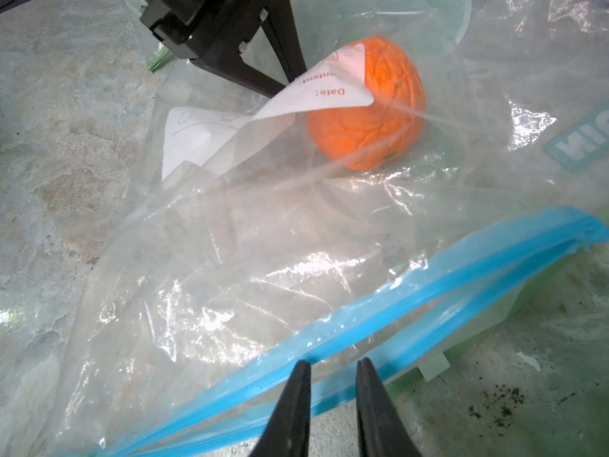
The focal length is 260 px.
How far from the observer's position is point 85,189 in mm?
217

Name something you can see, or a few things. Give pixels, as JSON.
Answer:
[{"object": "orange", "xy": [374, 107]}, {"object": "probably stiffer blue zip strip", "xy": [449, 269]}]

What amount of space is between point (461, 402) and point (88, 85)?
1.257 feet

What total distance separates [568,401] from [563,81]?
0.20 metres

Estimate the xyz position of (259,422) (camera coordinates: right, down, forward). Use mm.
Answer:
(-22, 89, 130)

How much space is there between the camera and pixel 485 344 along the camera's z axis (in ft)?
0.42

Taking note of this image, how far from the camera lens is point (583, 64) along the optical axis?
17.2cm

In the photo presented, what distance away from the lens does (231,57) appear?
14.4cm

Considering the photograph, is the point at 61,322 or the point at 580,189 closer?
the point at 580,189

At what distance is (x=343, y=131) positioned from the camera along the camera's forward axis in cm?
13.6

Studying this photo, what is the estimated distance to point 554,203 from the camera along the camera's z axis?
143mm

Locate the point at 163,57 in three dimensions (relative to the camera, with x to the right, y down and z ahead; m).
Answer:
(-0.134, -0.153, 0.258)

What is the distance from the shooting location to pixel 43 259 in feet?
0.65

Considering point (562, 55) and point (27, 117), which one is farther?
point (27, 117)

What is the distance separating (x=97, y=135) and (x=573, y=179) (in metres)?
0.36

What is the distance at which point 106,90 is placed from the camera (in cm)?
26.1

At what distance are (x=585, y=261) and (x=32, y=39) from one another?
540 mm

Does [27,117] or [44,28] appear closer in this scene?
[27,117]
